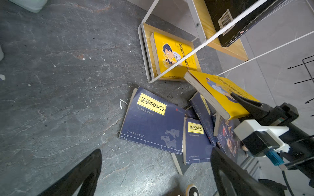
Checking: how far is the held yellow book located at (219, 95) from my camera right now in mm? 238 mm
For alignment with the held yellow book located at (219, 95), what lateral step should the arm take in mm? 138 mm to the right
